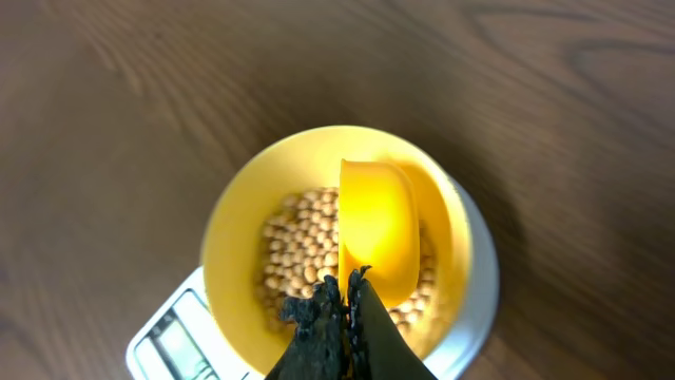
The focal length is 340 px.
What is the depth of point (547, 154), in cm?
23.3
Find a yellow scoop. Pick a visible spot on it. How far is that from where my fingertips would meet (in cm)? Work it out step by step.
Where the fingertips would meet: pixel (333, 314), depth ≈ 9.5 cm
Yellow scoop: pixel (378, 207), depth ≈ 12.3 cm
Ahead = object depth − fingertip depth = 12.3 − 9.5 = 2.8 cm
Right of the fingertips ≈ 1.6 cm
Down from the fingertips ≈ -2.8 cm
Straight-line distance = √(ahead² + right² + down²) = √(2.8² + 1.6² + (-2.8)²) = 4.3 cm
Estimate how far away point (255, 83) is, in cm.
31.5
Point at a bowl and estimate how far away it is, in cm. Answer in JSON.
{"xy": [296, 167], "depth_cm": 18.9}
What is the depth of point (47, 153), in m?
0.33
